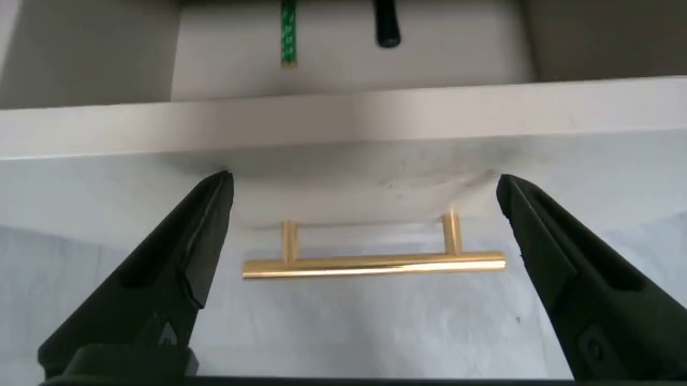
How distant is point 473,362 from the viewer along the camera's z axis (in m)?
0.596

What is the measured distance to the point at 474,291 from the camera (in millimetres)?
631

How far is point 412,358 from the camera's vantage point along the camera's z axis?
1.983 feet

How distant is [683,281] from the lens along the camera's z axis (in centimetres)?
62.8

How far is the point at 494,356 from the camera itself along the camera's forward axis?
0.599 metres
